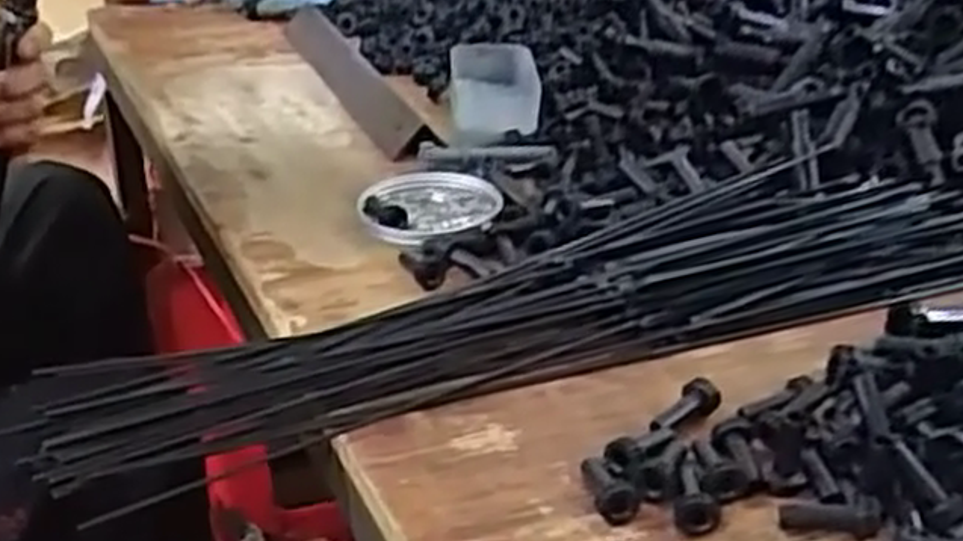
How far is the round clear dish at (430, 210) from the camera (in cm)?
75.2
